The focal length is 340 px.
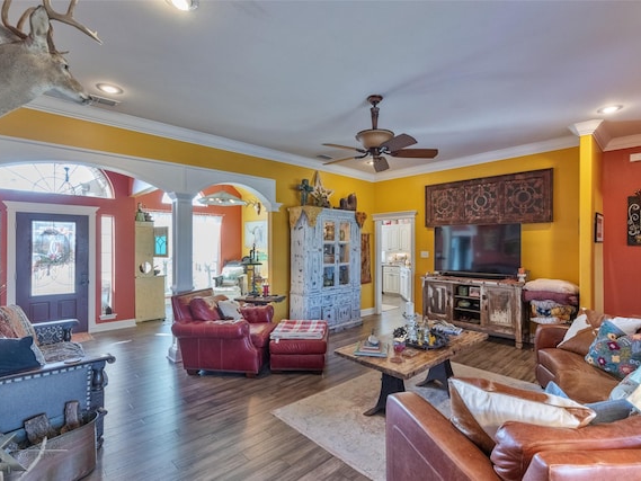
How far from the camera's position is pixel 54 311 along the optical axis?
18.0 ft

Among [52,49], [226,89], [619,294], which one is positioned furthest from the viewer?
[619,294]

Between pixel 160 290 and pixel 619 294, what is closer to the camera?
pixel 619 294

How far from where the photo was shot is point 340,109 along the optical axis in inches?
142

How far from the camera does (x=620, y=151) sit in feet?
14.3

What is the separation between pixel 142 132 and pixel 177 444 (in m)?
3.33

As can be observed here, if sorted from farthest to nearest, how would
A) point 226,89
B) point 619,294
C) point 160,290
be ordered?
point 160,290, point 619,294, point 226,89

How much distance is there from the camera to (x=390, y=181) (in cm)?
667

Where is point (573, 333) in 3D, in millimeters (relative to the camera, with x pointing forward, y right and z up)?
(2999, 2333, -860)

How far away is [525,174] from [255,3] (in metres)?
4.44

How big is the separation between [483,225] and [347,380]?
3243 millimetres

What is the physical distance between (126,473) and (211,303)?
6.54ft

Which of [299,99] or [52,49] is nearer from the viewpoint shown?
[52,49]

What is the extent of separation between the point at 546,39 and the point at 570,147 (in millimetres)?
2839

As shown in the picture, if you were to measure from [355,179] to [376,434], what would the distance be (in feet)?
15.9

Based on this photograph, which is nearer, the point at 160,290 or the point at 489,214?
the point at 489,214

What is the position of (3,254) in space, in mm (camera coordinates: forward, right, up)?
(5106, -4593, -197)

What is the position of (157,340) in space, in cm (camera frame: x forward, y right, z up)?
(519, -245, -151)

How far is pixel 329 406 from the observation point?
2983mm

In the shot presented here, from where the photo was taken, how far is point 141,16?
2160mm

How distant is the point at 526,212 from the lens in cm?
482

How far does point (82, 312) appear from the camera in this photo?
5677mm

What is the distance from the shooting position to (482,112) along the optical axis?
3.59m
